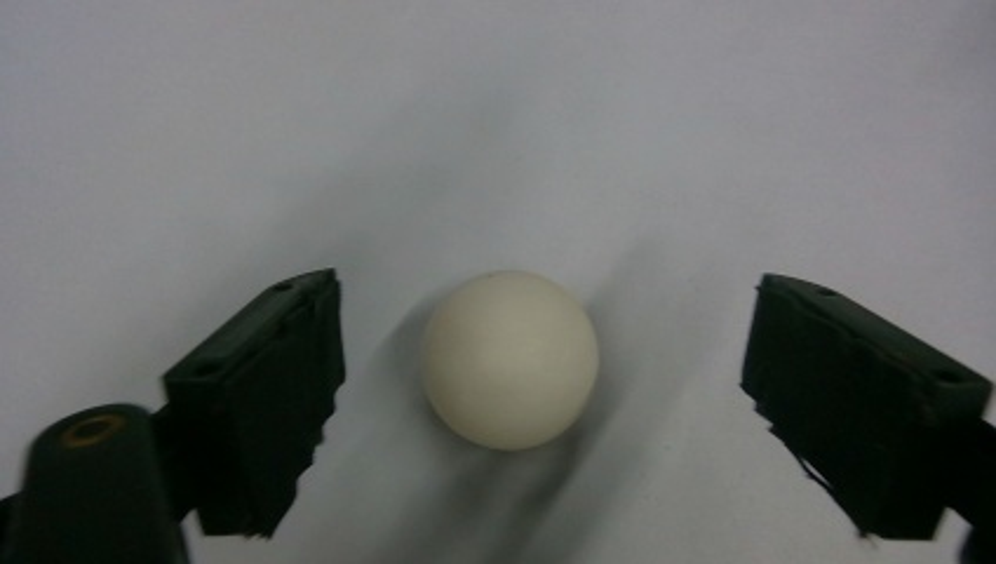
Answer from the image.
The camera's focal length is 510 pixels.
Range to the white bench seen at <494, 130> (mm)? 155 millimeters.
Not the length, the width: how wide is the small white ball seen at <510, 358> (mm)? 38 millimeters.
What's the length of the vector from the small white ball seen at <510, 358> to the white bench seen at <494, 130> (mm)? 82 millimeters.
